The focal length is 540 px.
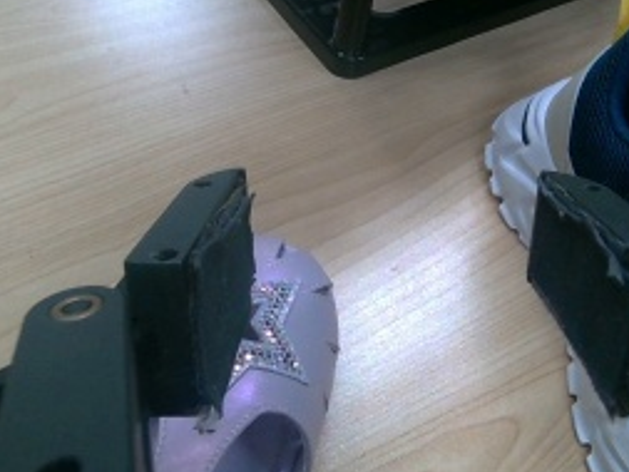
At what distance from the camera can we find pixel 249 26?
305mm

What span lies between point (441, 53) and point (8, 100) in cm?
22.5

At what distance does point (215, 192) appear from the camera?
3.91 inches

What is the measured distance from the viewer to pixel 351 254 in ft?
0.754

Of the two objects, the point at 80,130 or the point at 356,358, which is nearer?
the point at 356,358

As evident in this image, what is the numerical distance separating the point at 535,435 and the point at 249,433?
111mm

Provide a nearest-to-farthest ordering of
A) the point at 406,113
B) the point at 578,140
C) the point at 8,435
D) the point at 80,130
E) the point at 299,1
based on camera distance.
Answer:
the point at 8,435, the point at 578,140, the point at 80,130, the point at 406,113, the point at 299,1

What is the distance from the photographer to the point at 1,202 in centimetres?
23.2

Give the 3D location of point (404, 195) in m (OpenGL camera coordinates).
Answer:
(0.042, 0.019, -0.249)

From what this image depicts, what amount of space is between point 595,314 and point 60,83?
266 millimetres

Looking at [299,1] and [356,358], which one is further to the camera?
[299,1]

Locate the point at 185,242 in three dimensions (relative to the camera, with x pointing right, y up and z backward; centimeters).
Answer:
(-1.9, -0.1, -8.2)

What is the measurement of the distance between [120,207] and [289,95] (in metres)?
0.101

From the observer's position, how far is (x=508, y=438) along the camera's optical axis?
19.3 centimetres

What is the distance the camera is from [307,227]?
236 millimetres

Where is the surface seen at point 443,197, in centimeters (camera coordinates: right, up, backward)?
(6.1, 1.8, -25.0)

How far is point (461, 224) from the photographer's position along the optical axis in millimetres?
242

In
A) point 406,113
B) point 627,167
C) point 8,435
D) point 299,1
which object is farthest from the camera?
point 299,1

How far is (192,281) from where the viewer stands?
0.078m

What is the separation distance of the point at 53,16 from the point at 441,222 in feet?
0.764

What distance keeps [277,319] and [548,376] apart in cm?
11.6

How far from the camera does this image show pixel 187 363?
0.081 meters

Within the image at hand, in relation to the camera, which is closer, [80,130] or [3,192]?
[3,192]
